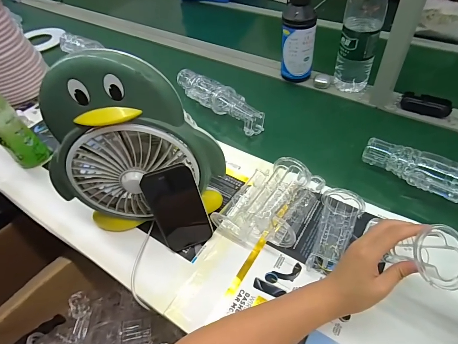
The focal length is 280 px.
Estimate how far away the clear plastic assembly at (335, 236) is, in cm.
46.1
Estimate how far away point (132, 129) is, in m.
0.352
